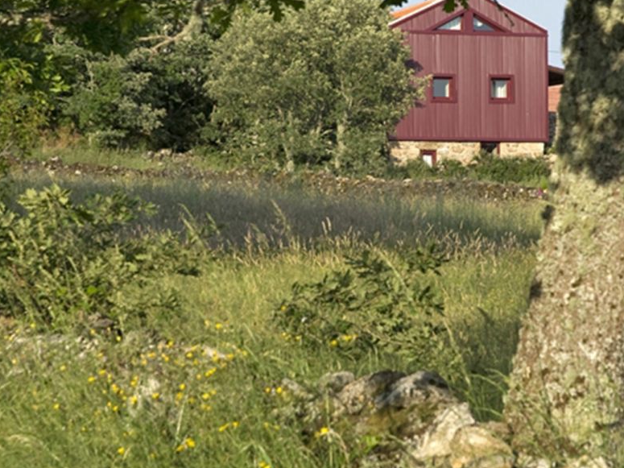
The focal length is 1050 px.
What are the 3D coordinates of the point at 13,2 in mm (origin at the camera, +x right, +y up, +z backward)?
(-1797, 1400, -6456)

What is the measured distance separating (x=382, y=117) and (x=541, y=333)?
30996mm

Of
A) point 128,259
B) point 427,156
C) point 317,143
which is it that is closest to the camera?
point 128,259

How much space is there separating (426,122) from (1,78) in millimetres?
30848

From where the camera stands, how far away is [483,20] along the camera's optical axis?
43.7 meters

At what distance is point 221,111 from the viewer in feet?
122

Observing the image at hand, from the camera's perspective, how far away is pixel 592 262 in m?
4.71

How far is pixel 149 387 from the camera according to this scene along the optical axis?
5.46 meters

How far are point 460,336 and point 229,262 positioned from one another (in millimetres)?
4520

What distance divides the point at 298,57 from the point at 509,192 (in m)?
13.1

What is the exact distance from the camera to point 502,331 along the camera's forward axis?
8.09m

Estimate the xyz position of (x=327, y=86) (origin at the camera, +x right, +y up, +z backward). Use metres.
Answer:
(0.51, 4.91, -35.04)

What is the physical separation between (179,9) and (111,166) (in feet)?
79.7

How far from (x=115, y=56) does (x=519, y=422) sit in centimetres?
2885

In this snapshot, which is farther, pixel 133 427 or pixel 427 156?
pixel 427 156

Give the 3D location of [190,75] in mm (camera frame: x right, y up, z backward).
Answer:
(-4519, 5916, -39520)

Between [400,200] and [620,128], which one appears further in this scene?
[400,200]

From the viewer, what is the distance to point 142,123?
3641 centimetres

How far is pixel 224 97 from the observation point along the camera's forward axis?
36.8 meters

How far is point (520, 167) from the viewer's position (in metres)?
37.3

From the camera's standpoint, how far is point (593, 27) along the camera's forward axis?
15.4ft

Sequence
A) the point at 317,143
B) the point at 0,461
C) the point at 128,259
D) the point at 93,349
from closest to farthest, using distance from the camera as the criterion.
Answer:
1. the point at 0,461
2. the point at 93,349
3. the point at 128,259
4. the point at 317,143

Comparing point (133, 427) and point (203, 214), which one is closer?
point (133, 427)
